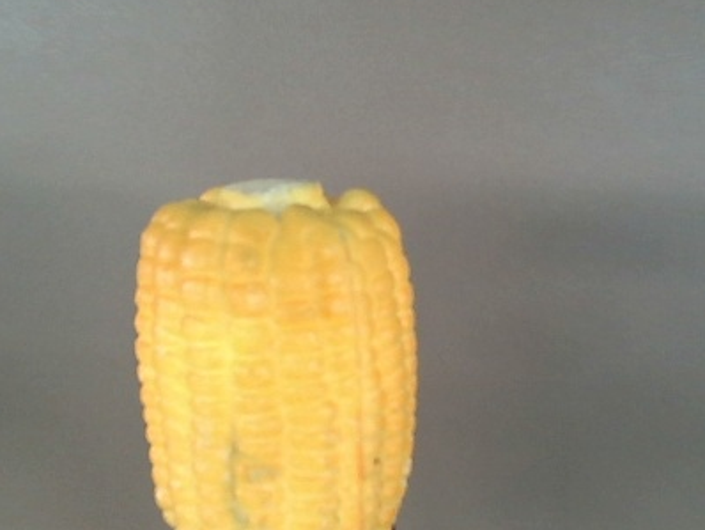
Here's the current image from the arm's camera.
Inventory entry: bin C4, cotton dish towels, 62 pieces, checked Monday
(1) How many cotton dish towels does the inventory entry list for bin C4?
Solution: 62 pieces
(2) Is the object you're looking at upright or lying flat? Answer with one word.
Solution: Upright
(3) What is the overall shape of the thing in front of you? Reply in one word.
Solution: Cylindrical
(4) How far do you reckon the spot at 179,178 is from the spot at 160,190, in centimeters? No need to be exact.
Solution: around 1 centimetre
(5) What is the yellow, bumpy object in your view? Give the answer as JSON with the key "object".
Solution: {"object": "corn"}
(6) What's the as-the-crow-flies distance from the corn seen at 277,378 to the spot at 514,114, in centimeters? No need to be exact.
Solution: around 21 centimetres
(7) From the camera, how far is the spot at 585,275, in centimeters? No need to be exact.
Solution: around 30 centimetres
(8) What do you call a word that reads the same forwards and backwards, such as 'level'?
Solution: A word that reads the same in both directions is called a palindrome.
